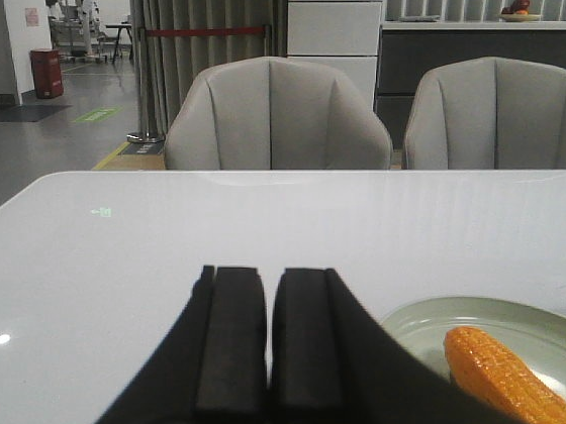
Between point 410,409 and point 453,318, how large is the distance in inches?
15.71

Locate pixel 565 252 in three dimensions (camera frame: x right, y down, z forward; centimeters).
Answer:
(32.6, 4.7, 58.9)

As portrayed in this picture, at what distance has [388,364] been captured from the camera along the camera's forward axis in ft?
0.262

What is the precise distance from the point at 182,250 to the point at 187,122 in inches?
19.68

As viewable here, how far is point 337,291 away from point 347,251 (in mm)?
489

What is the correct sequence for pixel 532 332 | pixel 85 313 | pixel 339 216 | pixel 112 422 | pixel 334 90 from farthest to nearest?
pixel 334 90
pixel 339 216
pixel 85 313
pixel 532 332
pixel 112 422

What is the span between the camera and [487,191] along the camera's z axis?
0.782 m

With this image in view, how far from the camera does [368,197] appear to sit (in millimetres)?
758

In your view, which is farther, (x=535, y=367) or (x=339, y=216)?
(x=339, y=216)

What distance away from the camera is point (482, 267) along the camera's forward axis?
558mm

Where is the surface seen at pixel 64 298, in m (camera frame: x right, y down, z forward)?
(-0.216, 0.085, 0.492)

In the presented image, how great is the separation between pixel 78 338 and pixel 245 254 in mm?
207

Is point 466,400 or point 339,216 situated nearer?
point 466,400

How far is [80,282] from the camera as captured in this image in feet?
1.707

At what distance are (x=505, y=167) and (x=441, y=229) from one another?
0.624m

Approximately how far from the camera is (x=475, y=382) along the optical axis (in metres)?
0.342

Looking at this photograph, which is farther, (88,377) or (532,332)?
(532,332)

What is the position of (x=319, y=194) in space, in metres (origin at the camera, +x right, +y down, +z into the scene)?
(0.057, -0.028, 0.771)

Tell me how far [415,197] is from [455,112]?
472 millimetres

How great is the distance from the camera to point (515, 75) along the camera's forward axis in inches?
45.30

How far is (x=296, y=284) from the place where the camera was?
0.109 meters

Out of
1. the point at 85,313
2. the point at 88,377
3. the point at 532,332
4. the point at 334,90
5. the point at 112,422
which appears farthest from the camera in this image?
the point at 334,90

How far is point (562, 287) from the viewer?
0.518m
